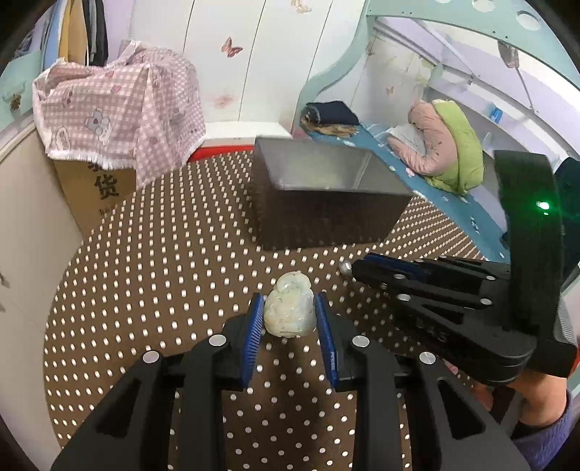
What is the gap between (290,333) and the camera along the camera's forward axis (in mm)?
121

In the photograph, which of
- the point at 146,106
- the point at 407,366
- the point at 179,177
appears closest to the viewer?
the point at 407,366

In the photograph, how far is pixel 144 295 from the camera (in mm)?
143

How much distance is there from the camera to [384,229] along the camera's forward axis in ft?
0.734

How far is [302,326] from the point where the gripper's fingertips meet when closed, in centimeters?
1.8

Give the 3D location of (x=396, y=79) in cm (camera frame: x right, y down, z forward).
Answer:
(85.4, -132.7, 130.5)

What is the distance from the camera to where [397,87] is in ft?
4.483

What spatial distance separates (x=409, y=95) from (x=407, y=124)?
518 millimetres

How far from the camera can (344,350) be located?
3.02 inches

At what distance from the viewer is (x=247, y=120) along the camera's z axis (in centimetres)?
131.2

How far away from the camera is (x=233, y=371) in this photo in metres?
0.065

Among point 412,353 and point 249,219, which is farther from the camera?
point 249,219

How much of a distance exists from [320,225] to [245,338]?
129 millimetres

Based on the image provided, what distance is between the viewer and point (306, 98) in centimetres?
128.2

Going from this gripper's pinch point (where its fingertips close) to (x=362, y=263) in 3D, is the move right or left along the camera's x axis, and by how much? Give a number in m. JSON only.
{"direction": "right", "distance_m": 0.057}

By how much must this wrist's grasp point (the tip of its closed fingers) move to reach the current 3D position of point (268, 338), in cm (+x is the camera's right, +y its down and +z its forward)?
(-1.6, 3.2, 1.6)

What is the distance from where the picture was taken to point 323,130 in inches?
48.72

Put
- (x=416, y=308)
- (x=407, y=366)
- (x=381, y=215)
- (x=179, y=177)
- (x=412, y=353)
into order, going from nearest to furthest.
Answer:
(x=407, y=366) < (x=416, y=308) < (x=412, y=353) < (x=381, y=215) < (x=179, y=177)

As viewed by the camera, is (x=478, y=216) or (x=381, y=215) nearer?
(x=381, y=215)

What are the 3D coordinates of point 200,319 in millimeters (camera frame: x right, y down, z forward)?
(-65, 54, 144)

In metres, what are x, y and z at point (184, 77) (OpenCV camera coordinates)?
(-0.477, -0.741, 0.717)

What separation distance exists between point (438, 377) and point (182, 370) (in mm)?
87

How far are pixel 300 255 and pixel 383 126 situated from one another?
5.995 ft

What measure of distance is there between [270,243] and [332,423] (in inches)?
5.97

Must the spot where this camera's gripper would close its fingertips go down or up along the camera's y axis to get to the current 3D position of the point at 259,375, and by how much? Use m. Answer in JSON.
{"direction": "down", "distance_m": 0.052}

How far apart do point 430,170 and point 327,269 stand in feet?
4.418

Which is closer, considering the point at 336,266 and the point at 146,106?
the point at 336,266
